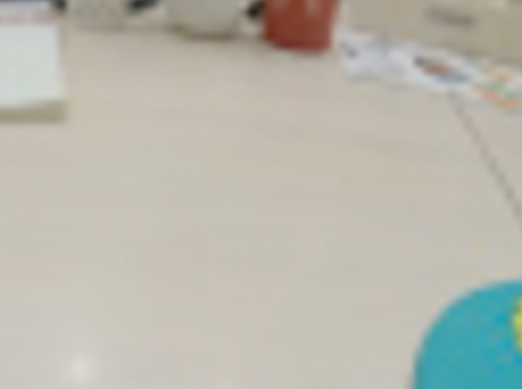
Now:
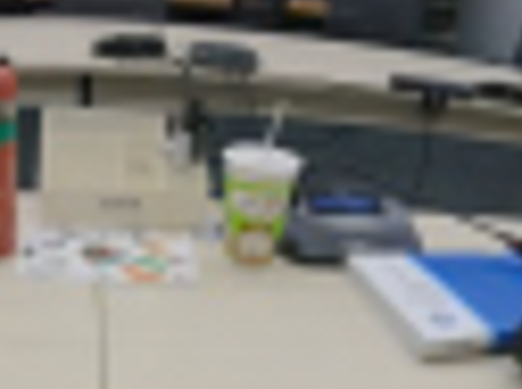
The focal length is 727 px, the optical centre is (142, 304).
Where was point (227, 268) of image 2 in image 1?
out of view
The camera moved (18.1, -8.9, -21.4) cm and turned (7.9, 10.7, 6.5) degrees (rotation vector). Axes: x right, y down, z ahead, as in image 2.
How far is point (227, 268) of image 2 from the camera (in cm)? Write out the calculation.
Same point in image 1: out of view, so can't triangulate
Depth by eye ≈ 86.8 cm
